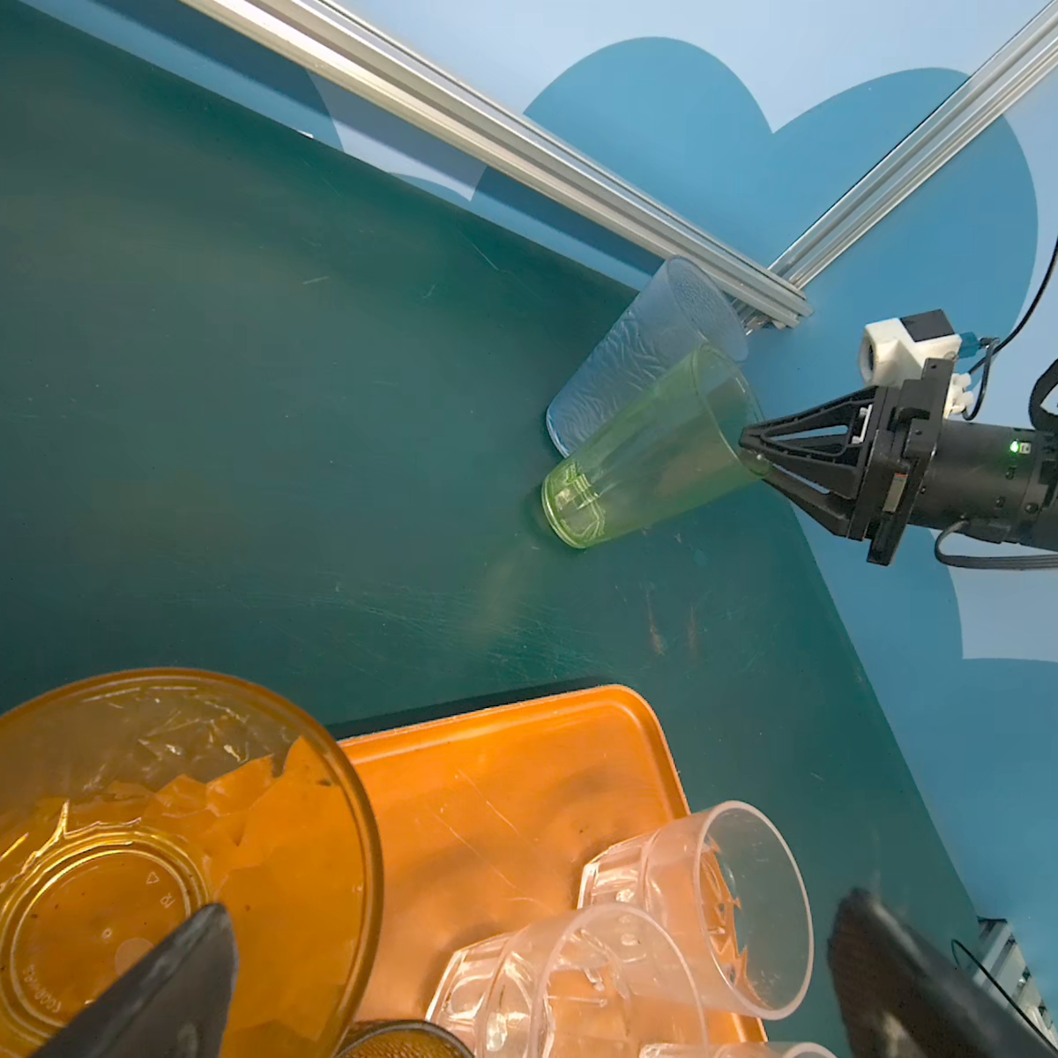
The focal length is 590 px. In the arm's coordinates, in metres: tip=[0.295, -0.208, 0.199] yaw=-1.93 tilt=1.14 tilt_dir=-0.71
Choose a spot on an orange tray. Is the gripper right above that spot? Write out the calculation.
Orange tray: pixel (504, 791)
Spot straight below the gripper: (230, 963)
Offset right in the picture: about 0.119 m
Offset up in the picture: about 0.073 m
Picture right, in the arm's axes = (cos(yaw), sin(yaw)) = (cos(-1.93), sin(-1.93)) = (-0.352, -0.936)
Picture up, in the arm's axes = (-sin(yaw), cos(yaw)) = (0.936, -0.352)
Move = offset right * picture right + offset up * picture up = 0.119 * (-0.352, -0.936) + 0.073 * (0.936, -0.352) = (0.026, -0.137) m
Goal = tip + move = (0.295, -0.208) + (0.026, -0.137) = (0.321, -0.345) m
Length of the move = sqrt(0.026^2 + (-0.137)^2) = 0.139 m
Lined up (within 0.02 m)? 0.139 >= 0.02, so no
